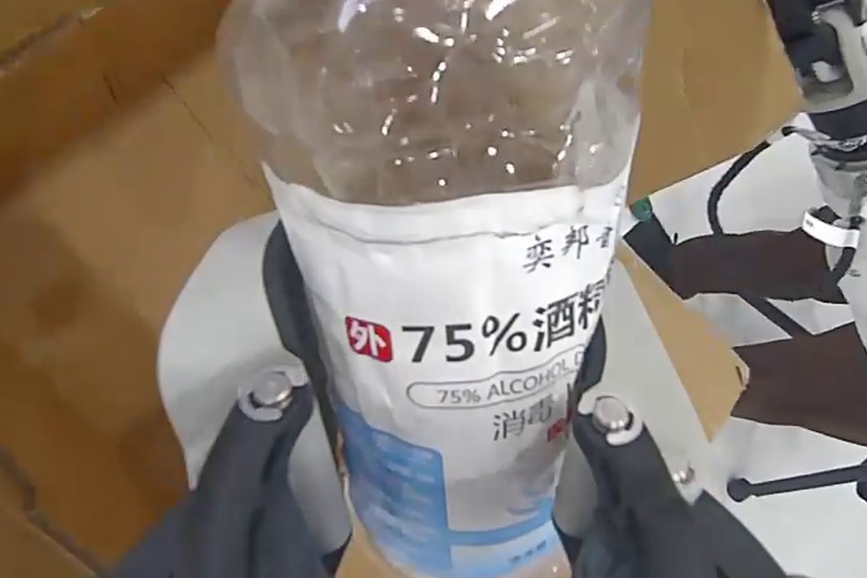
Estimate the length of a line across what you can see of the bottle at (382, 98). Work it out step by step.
Physical span ≈ 5.4 cm
Opposite edges: (234, 84), (636, 122)
Span in the image = √((636 − 234)² + (122 − 84)²) = 404 px
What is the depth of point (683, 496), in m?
0.083
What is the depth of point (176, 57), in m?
0.376
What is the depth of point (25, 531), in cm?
23.0
